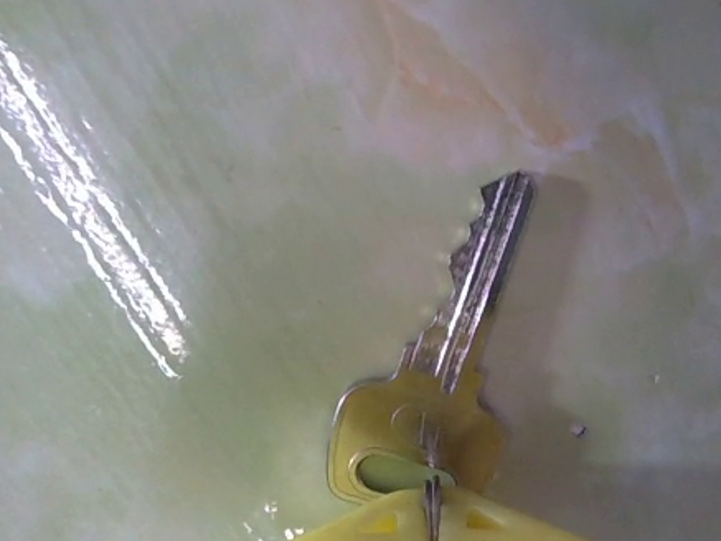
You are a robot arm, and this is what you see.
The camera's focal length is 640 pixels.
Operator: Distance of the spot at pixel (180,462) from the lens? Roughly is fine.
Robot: About 4 inches.
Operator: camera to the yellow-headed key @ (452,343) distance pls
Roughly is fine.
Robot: About 4 inches.
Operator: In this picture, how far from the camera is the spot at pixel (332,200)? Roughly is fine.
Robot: About 3 inches.
